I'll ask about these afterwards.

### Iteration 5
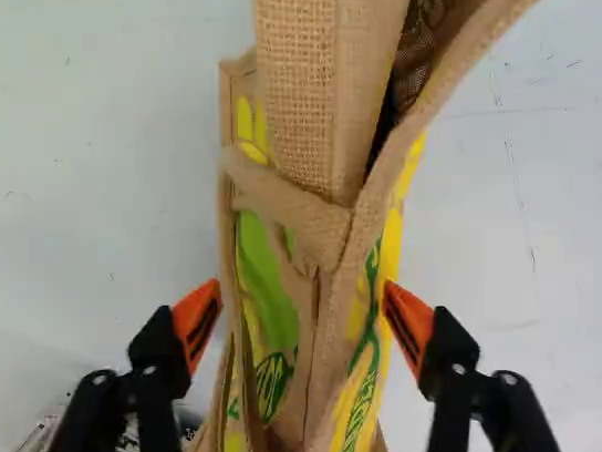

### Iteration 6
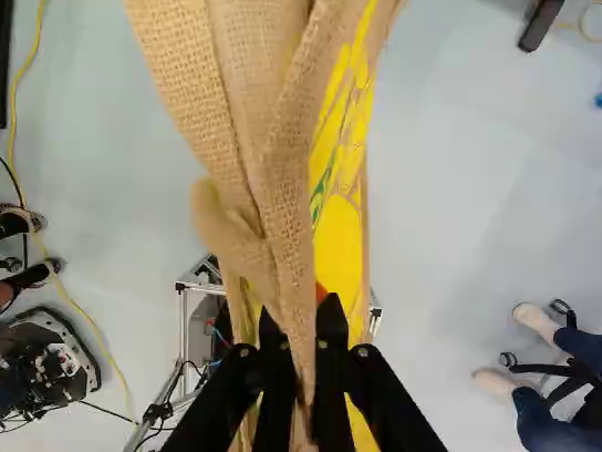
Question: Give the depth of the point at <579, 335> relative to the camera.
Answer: The z-distance from the camera to the point at <579, 335> is 102.0 cm.

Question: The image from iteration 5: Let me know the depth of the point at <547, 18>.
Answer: The point at <547, 18> lies at roughly 28.6 cm from the camera.

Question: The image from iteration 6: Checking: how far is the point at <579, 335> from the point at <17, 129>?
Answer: distance from the point at <579, 335> to the point at <17, 129> is roughly 252.8 cm

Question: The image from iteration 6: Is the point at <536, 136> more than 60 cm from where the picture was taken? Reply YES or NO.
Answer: YES.

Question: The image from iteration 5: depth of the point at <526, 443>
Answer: From the lens, the point at <526, 443> is about 8.4 cm away.

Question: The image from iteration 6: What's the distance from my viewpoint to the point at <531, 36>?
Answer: The depth of the point at <531, 36> is 96.4 cm.

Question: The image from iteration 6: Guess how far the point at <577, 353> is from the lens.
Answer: Along the camera's viewing axis, the point at <577, 353> is 98.3 cm out.

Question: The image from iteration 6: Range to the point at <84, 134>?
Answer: The image puts the point at <84, 134> at a depth of 114.3 cm.

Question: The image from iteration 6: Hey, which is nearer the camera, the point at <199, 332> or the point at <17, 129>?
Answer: Of the point at <199, 332> and the point at <17, 129>, the lower depth value goes to the point at <199, 332>.

